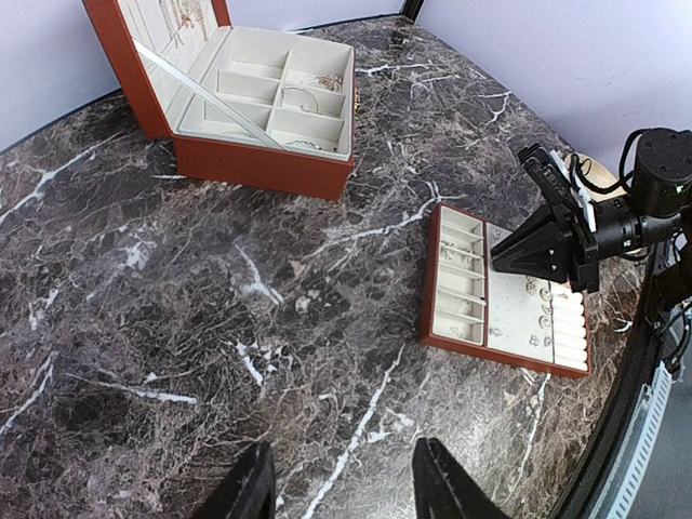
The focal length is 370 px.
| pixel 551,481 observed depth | 288 millimeters |
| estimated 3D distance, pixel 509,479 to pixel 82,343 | 402 millimeters |
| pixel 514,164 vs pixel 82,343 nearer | pixel 82,343 |
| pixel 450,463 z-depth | 76 millimeters |
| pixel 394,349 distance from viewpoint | 323 millimeters |
